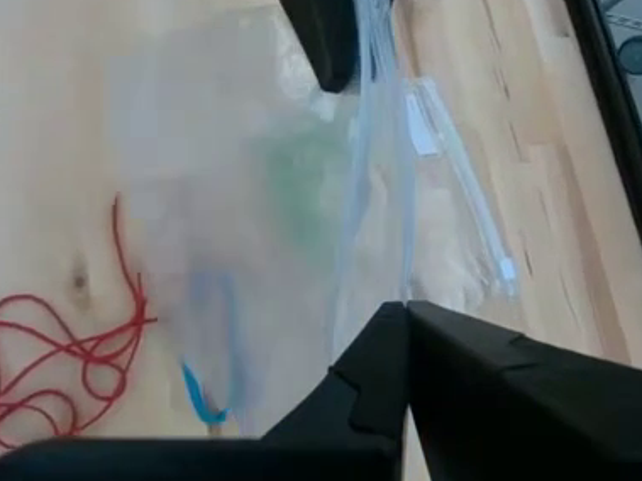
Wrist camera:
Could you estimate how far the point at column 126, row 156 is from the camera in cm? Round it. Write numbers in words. Twenty-nine centimetres
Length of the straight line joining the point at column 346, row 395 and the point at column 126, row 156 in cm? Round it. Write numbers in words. Twenty-six centimetres
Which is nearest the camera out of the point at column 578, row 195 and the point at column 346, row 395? The point at column 346, row 395
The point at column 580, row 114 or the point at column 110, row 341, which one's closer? The point at column 110, row 341
